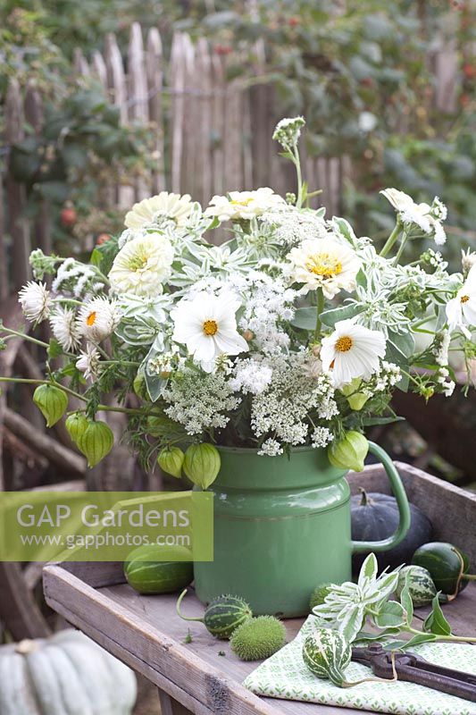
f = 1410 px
Work out how far the white zinnia flower at (243,204) is from the green enamel jug at (284,528).
a) 0.2m
b) 0.6m
c) 0.3m
c) 0.3m
Checking: how far is the dark green squash at (385,525) from my camera right now?
a) 8.6m
b) 2.6m
c) 1.4m
d) 4.7m
c) 1.4m
2.3m: is the white zinnia flower at (243,204) farther than that from the camera?
a) No
b) Yes
a) No
Less than 2m from the camera: is that where the green enamel jug is?
a) Yes
b) No
a) Yes
Find the depth of the spiky green fruit at (258,638).
a) 1.2m
b) 3.0m
c) 1.9m
d) 4.7m
a) 1.2m
Please report the distance between the lens and the jug handle.
a) 2.0m
b) 2.8m
c) 1.0m
d) 1.4m
d) 1.4m
Please give distance of the jug handle at (399,502) from the spiky green fruit at (258,638).
a) 0.4m
b) 0.2m
b) 0.2m
What distance is the point at (313,498) from the camera at?
a) 1.3m
b) 0.9m
a) 1.3m
